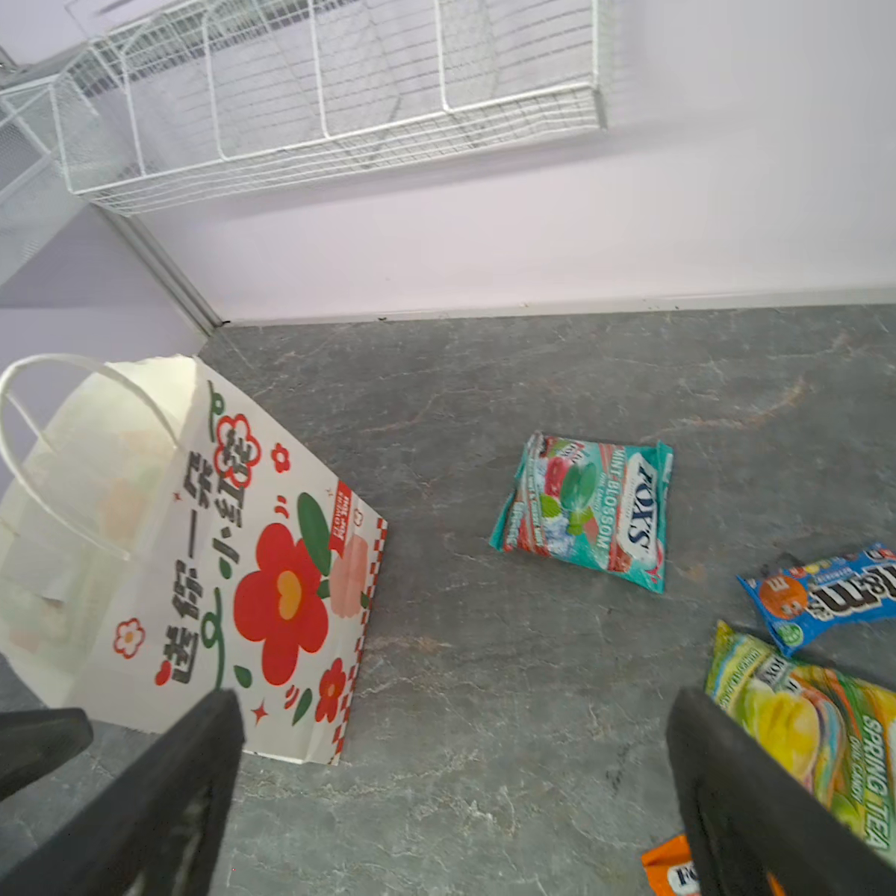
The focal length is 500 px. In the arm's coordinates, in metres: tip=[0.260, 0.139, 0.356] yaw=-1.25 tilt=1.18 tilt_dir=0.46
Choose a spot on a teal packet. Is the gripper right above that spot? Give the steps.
Teal packet: at (585, 508)
Going straight down, the gripper lands at: (604, 830)
Error right in the picture ≈ 0.029 m (as if seen from straight overhead; perspective puts the point's pixel left of the landing spot)
Error up in the picture ≈ 0.214 m
Picture right, in the arm's axes = (cos(yaw), sin(yaw)) = (cos(-1.25), sin(-1.25)) = (0.315, -0.949)
Picture up, in the arm's axes = (-sin(yaw), cos(yaw)) = (0.949, 0.315)
Move = error right × picture right + error up × picture up = 0.029 × (0.315, -0.949) + 0.214 × (0.949, 0.315) = (0.212, 0.040) m
Goal = tip + move = (0.260, 0.139) + (0.212, 0.040) = (0.472, 0.179) m
Distance to move = √(0.212² + 0.040²) = 0.216 m
Lined up (within 0.02 m)? 0.216 ≥ 0.02, so no
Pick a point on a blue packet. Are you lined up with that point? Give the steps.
Blue packet: at (845, 596)
Going straight down, the gripper lands at: (604, 830)
Error right in the picture ≈ 0.193 m
Error up in the picture ≈ 0.120 m
Picture right, in the arm's axes = (cos(yaw), sin(yaw)) = (cos(-1.25), sin(-1.25)) = (0.315, -0.949)
Picture up, in the arm's axes = (-sin(yaw), cos(yaw)) = (0.949, 0.315)
Move = error right × picture right + error up × picture up = 0.193 × (0.315, -0.949) + 0.120 × (0.949, 0.315) = (0.175, -0.145) m
Goal = tip + move = (0.260, 0.139) + (0.175, -0.145) = (0.435, -0.006) m
Distance to move = √(0.175² + (-0.145)²) = 0.227 m
Lined up (within 0.02 m)? 0.227 ≥ 0.02, so no
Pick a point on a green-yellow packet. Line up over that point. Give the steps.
Green-yellow packet: at (853, 760)
Going straight down, the gripper lands at: (604, 830)
Error right in the picture ≈ 0.155 m
Error up in the picture ≈ 0.028 m
Picture right, in the arm's axes = (cos(yaw), sin(yaw)) = (cos(-1.25), sin(-1.25)) = (0.315, -0.949)
Picture up, in the arm's axes = (-sin(yaw), cos(yaw)) = (0.949, 0.315)
Move = error right × picture right + error up × picture up = 0.155 × (0.315, -0.949) + 0.028 × (0.949, 0.315) = (0.075, -0.138) m
Goal = tip + move = (0.260, 0.139) + (0.075, -0.138) = (0.335, 0.001) m
Distance to move = √(0.075² + (-0.138)²) = 0.157 m
Lined up before moving (within 0.02 m)? 0.157 ≥ 0.02, so no
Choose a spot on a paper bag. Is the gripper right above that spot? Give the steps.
Paper bag: at (208, 590)
Going straight down, the gripper lands at: (604, 830)
Error right in the picture ≈ -0.202 m
Error up in the picture ≈ 0.106 m
Picture right, in the arm's axes = (cos(yaw), sin(yaw)) = (cos(-1.25), sin(-1.25)) = (0.315, -0.949)
Picture up, in the arm's axes = (-sin(yaw), cos(yaw)) = (0.949, 0.315)
Move = error right × picture right + error up × picture up = -0.202 × (0.315, -0.949) + 0.106 × (0.949, 0.315) = (0.037, 0.225) m
Goal = tip + move = (0.260, 0.139) + (0.037, 0.225) = (0.297, 0.364) m
Distance to move = √(0.037² + 0.225²) = 0.228 m
Lined up (within 0.02 m)? 0.228 ≥ 0.02, so no
